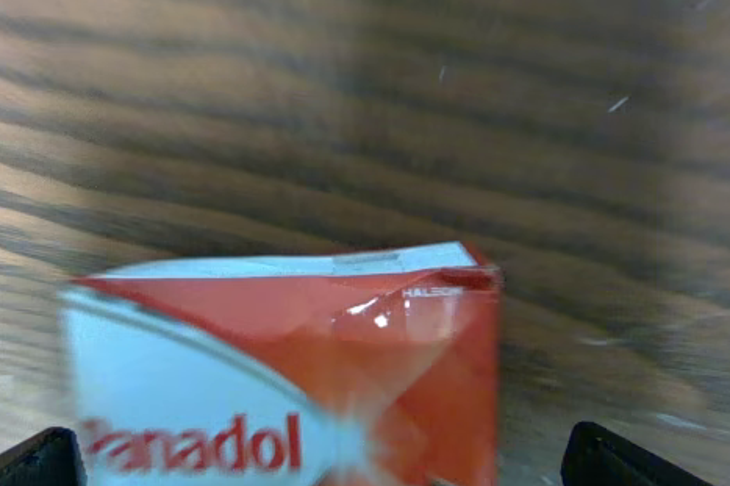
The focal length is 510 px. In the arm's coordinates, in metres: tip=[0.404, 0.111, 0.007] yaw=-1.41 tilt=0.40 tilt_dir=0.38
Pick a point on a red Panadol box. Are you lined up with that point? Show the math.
Red Panadol box: at (307, 413)
Spot straight below the gripper: (305, 452)
Offset right in the image ≈ 0.001 m
Offset up in the image ≈ 0.014 m
Image right, in the arm's axes = (cos(yaw), sin(yaw)) = (cos(-1.41), sin(-1.41)) = (0.160, -0.987)
Image up, in the arm's axes = (-sin(yaw), cos(yaw)) = (0.987, 0.160)
Move = offset right * image right + offset up * image up = 0.001 * (0.160, -0.987) + 0.014 * (0.987, 0.160) = (0.014, 0.001) m
New position = tip + move = (0.404, 0.111) + (0.014, 0.001) = (0.418, 0.112) m
Distance to move = sqrt(0.014^2 + 0.001^2) = 0.014 m
Lined up (within 0.02 m)? 0.014 < 0.02, so yes
